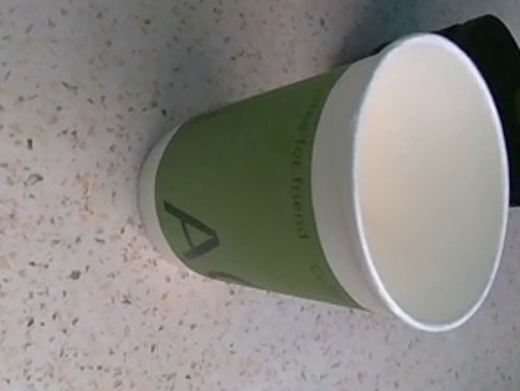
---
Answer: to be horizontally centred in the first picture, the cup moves left.
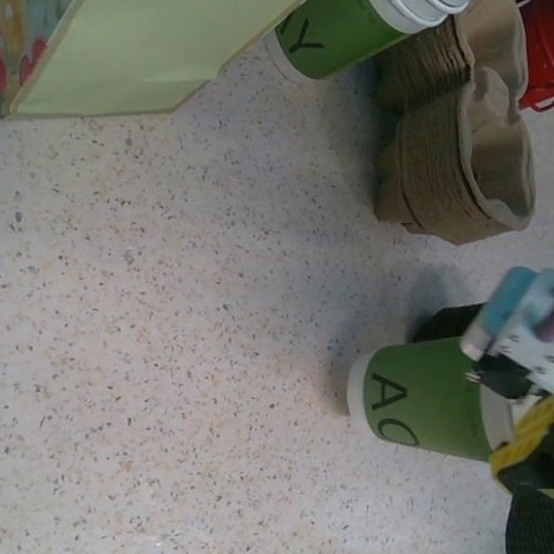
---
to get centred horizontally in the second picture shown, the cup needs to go left.
